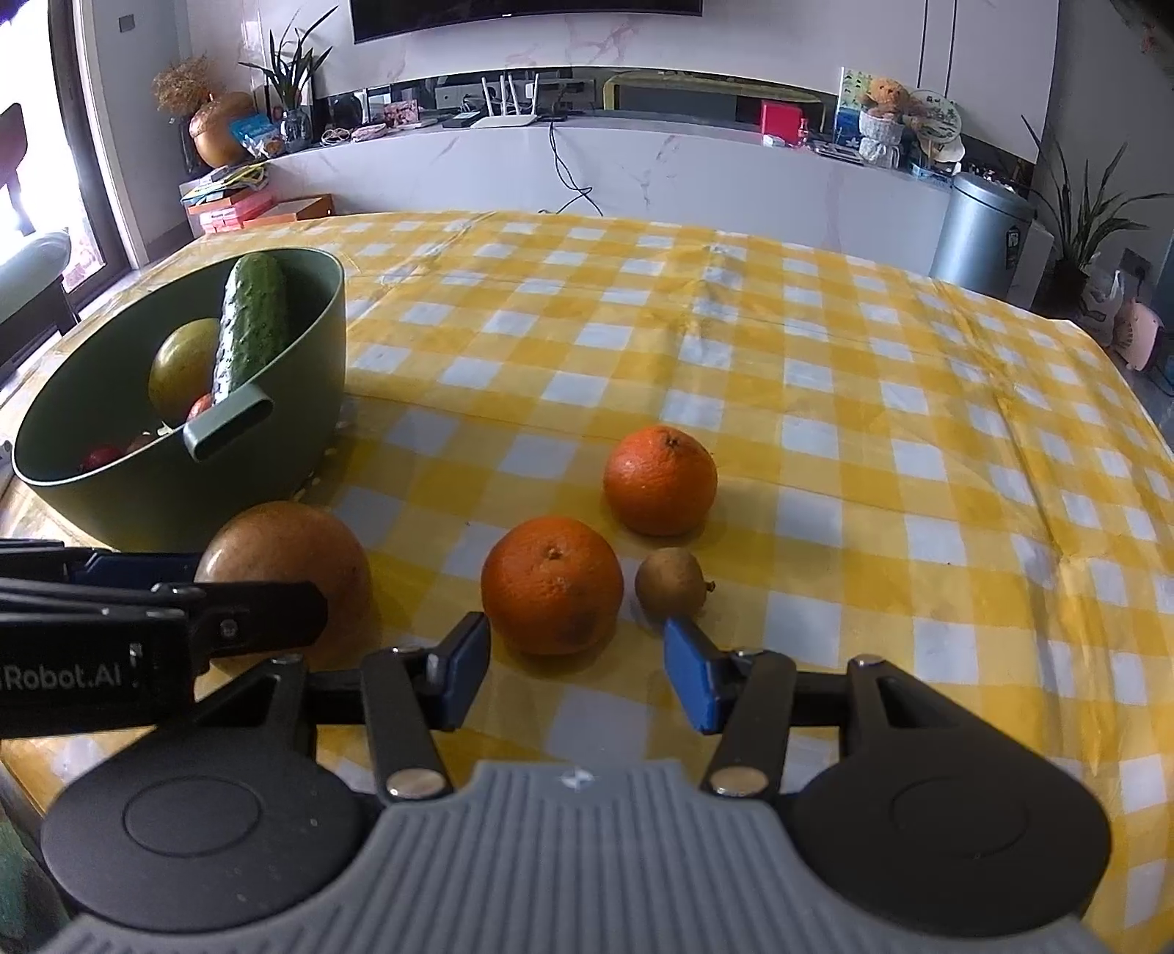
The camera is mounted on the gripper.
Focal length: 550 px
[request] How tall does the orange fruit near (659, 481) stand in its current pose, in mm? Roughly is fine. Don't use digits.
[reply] thirty-five millimetres
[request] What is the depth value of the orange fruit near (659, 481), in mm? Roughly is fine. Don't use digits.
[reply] two hundred one millimetres
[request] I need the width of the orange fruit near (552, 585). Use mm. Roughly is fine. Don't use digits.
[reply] forty-six millimetres
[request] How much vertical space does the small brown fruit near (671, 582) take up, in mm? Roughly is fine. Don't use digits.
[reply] twenty-two millimetres
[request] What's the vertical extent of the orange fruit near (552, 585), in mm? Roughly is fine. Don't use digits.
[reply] thirty-six millimetres
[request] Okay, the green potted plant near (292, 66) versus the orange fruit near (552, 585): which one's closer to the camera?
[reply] the orange fruit
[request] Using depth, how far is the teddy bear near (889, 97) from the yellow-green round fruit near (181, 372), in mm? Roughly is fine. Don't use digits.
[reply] one thousand eight hundred thirty-one millimetres
